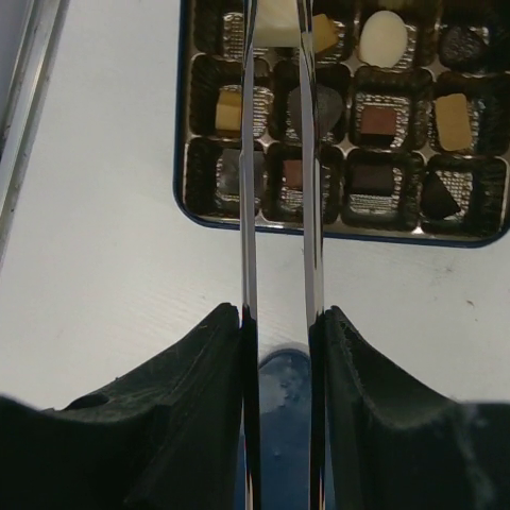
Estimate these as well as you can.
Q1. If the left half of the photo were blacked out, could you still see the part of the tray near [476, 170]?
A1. Yes.

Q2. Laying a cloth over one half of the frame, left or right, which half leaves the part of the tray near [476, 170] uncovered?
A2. Left.

